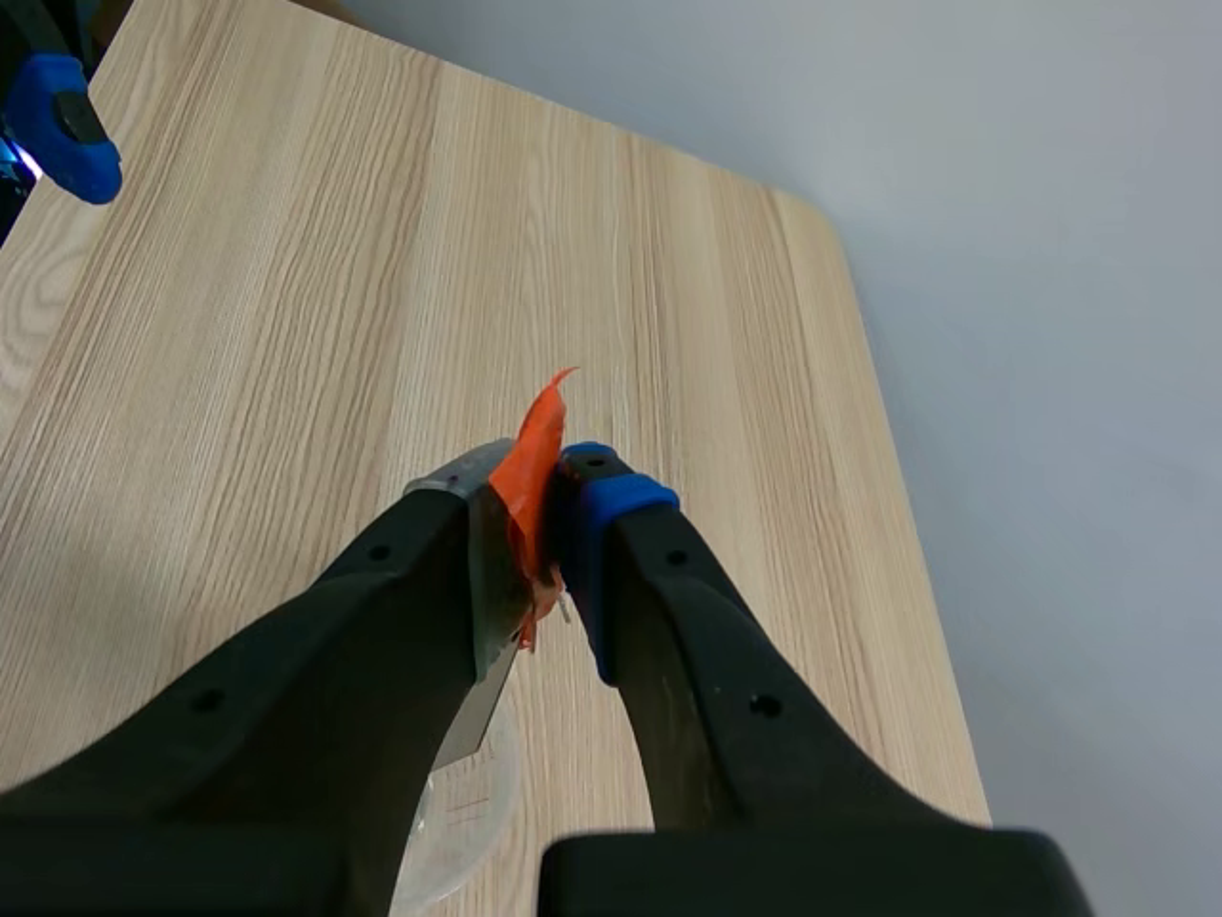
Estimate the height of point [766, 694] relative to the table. 32 centimetres
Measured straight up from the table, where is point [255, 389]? 0 centimetres
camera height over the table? 38 centimetres
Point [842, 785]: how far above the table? 33 centimetres
